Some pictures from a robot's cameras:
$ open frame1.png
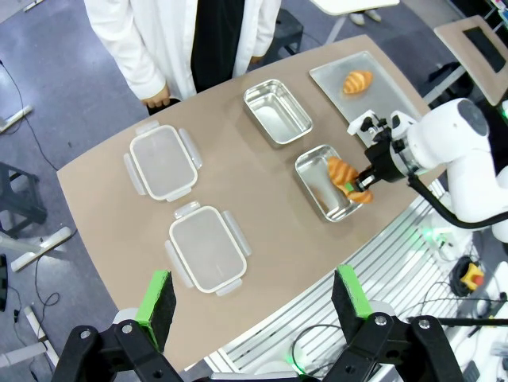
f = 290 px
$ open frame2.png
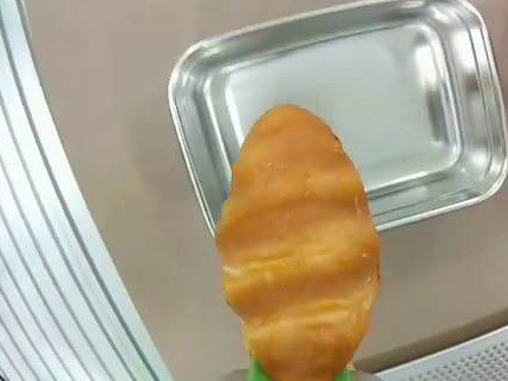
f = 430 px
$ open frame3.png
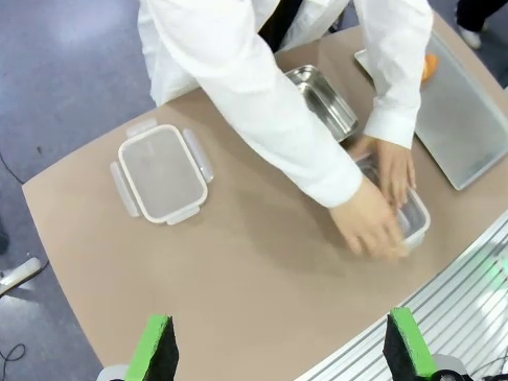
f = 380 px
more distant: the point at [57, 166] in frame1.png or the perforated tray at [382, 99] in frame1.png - the point at [57, 166] in frame1.png
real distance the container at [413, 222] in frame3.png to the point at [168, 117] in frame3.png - 541 millimeters
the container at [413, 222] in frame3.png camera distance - 711 millimeters
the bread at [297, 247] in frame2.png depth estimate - 108 millimeters
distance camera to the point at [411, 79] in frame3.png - 626 millimeters
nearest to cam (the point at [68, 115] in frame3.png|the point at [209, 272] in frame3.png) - the point at [209, 272] in frame3.png
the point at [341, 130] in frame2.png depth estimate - 280 millimeters
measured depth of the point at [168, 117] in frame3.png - 764 millimeters
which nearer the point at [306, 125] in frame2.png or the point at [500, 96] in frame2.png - the point at [306, 125] in frame2.png
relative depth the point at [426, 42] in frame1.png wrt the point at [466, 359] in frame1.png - 1676 millimeters
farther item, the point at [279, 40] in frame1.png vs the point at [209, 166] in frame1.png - the point at [279, 40] in frame1.png
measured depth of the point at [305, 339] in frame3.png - 637 millimeters
